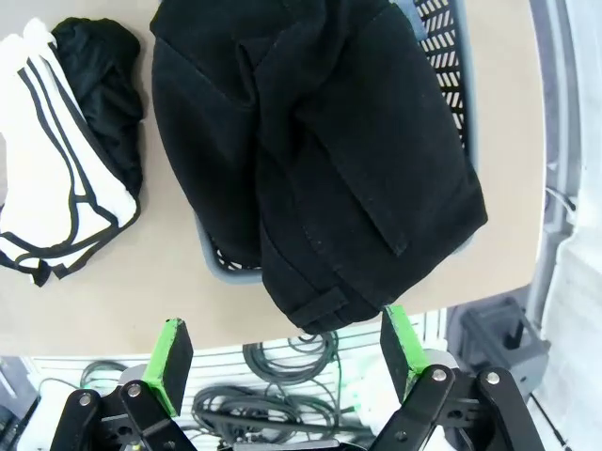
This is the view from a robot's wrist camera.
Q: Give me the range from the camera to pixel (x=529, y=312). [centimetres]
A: Approximately 155.3 centimetres
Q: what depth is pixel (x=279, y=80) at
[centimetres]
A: Approximately 15.6 centimetres
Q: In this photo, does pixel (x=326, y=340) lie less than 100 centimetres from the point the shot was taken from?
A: Yes
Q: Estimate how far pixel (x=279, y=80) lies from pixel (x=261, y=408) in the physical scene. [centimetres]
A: Approximately 67.7 centimetres
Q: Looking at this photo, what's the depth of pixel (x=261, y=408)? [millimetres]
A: Approximately 662 millimetres
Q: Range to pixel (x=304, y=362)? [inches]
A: Approximately 25.4 inches
